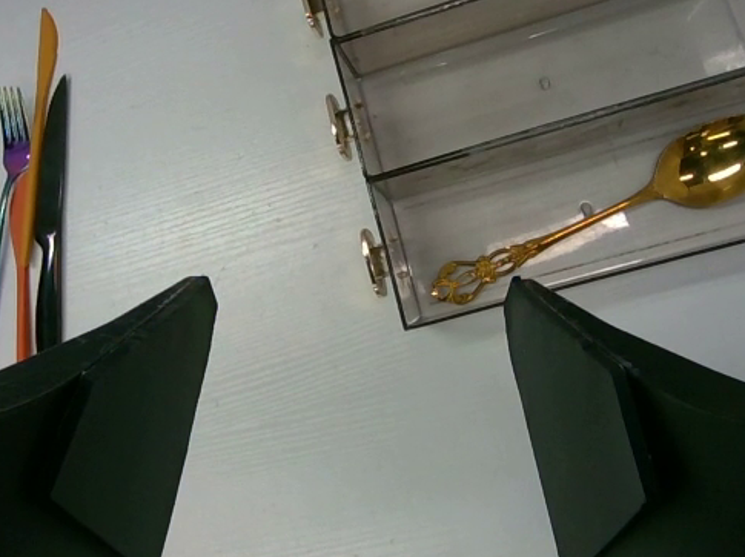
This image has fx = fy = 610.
Taking the top-left corner as the origin, which would have the minimum y pixel coordinate, the black knife near [48, 223] or the purple fork near [11, 100]?
1. the purple fork
2. the black knife
=> 1
If this image were displayed normally, would the gold spoon near [715, 163] show up on the right or left half?
1. left
2. right
=> 2
A tray lid slides in from the camera's right side. Which is hidden first: the purple fork near [11, 100] or the gold spoon near [715, 163]?
1. the purple fork
2. the gold spoon
=> 2
If the purple fork near [11, 100] were shoved to the right across the picture, would it head toward the edge or the middle?
1. the edge
2. the middle
=> 2
In top-left-origin pixel coordinates, would checking whether the y of the black knife near [48, 223] is below the y of the purple fork near [11, 100] numerically return true?
1. no
2. yes
=> 1
